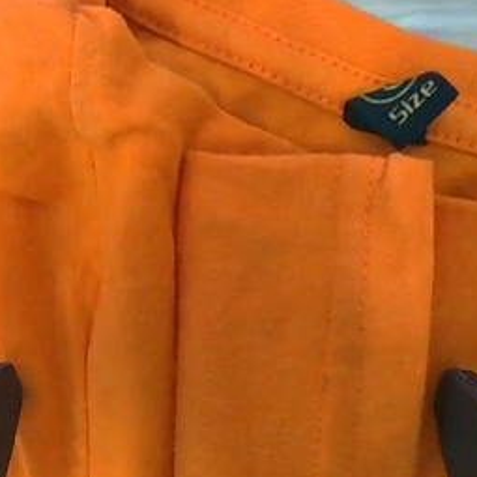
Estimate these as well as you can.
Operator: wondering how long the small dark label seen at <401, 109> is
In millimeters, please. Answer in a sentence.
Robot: From one end to the other, the small dark label seen at <401, 109> is roughly 19 mm.
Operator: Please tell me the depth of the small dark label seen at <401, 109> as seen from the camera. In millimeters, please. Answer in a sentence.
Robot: From the viewpoint of this photo, the small dark label seen at <401, 109> is 140 mm away.
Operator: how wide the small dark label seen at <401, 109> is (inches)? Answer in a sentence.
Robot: Measured across, the small dark label seen at <401, 109> comes to 0.5 in.
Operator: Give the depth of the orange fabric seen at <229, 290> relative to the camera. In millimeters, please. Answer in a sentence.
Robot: Measured from the camera, the orange fabric seen at <229, 290> is 137 mm away.
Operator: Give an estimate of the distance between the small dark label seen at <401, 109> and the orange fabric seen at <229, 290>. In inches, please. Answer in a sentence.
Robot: The small dark label seen at <401, 109> and the orange fabric seen at <229, 290> sit about 1.9 in from each other.
